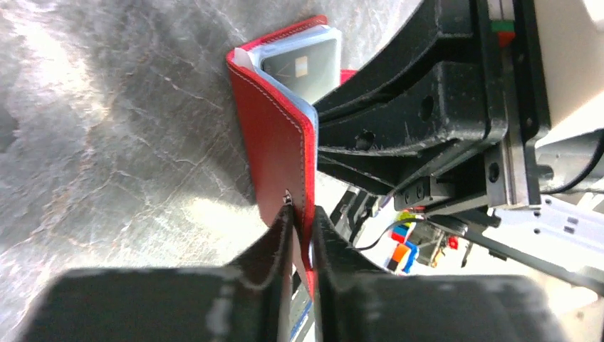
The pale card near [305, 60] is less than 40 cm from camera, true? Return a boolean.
true

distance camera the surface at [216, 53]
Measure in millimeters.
Close to 139 mm.

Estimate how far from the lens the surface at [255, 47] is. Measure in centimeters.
Depth: 15.4 cm.

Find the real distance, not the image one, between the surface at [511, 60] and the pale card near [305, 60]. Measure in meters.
0.107 m

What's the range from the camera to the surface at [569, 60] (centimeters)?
The camera is 7.5 cm from the surface at [569, 60].

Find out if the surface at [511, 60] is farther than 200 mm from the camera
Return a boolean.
false

